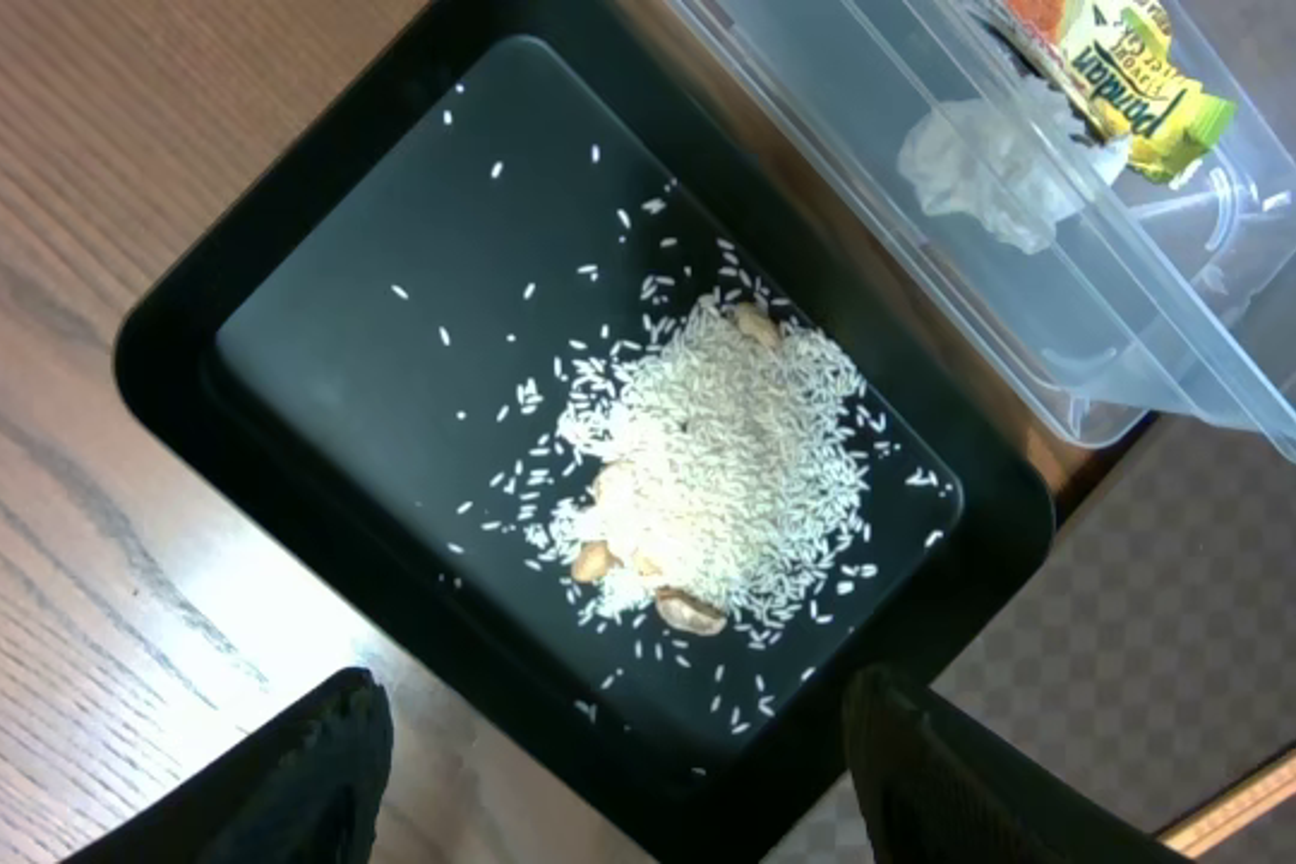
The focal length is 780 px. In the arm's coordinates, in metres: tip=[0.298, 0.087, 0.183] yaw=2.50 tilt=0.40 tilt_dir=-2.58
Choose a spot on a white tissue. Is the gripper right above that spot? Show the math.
White tissue: at (975, 166)
Spot straight below the gripper: (529, 479)
Offset right in the image: about 0.135 m
Offset up in the image: about 0.103 m
Image right, in the arm's axes = (cos(yaw), sin(yaw)) = (cos(2.50), sin(2.50)) = (-0.801, 0.598)
Image up, in the arm's axes = (-sin(yaw), cos(yaw)) = (-0.598, -0.801)
Move = offset right * image right + offset up * image up = 0.135 * (-0.801, 0.598) + 0.103 * (-0.598, -0.801) = (-0.170, -0.002) m
Goal = tip + move = (0.298, 0.087) + (-0.170, -0.002) = (0.128, 0.085) m
Length of the move = sqrt((-0.170)^2 + (-0.002)^2) = 0.170 m
Lined up (within 0.02 m)? 0.170 >= 0.02, so no
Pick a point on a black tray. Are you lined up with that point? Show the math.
Black tray: at (294, 373)
Spot straight below the gripper: (529, 479)
Offset right in the image: about -0.081 m
Offset up in the image: about 0.038 m
Image right, in the arm's axes = (cos(yaw), sin(yaw)) = (cos(2.50), sin(2.50)) = (-0.801, 0.598)
Image up, in the arm's axes = (-sin(yaw), cos(yaw)) = (-0.598, -0.801)
Move = offset right * image right + offset up * image up = -0.081 * (-0.801, 0.598) + 0.038 * (-0.598, -0.801) = (0.042, -0.079) m
Goal = tip + move = (0.298, 0.087) + (0.042, -0.079) = (0.340, 0.008) m
Length of the move = sqrt(0.042^2 + (-0.079)^2) = 0.089 m
Lined up (within 0.02 m)? 0.089 >= 0.02, so no
